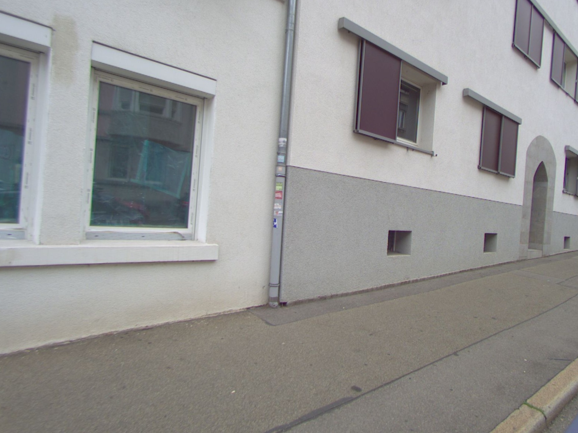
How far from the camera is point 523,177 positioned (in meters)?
8.97

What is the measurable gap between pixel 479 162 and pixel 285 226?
16.6 feet

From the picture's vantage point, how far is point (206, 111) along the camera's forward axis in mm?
4175

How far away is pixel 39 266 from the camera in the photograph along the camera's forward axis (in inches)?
126

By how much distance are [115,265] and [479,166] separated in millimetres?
6956

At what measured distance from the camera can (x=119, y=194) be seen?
146 inches

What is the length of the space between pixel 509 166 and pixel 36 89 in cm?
863

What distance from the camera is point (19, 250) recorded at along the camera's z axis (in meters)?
3.05

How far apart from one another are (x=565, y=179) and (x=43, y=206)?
14803mm

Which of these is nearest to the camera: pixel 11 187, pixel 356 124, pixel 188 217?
pixel 11 187

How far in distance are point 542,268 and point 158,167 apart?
830 cm

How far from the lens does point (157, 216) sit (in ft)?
13.0

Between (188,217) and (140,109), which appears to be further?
(188,217)

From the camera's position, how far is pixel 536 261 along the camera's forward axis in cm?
911

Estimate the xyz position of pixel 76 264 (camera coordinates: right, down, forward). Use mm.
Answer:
(-1846, 398, 3345)

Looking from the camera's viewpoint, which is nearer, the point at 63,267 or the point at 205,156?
the point at 63,267

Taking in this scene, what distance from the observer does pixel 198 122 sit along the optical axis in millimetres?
4098

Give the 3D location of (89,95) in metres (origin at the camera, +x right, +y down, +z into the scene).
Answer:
(-1.83, -1.07, 3.49)

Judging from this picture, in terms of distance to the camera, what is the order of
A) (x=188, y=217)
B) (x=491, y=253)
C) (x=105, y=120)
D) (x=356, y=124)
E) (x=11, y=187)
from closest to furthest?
1. (x=11, y=187)
2. (x=105, y=120)
3. (x=188, y=217)
4. (x=356, y=124)
5. (x=491, y=253)

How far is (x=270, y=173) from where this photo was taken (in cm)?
456

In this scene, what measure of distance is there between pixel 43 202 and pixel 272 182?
2316 mm

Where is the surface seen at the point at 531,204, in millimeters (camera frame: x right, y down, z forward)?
(6273, -304, 9348)

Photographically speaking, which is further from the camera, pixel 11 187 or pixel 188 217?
pixel 188 217
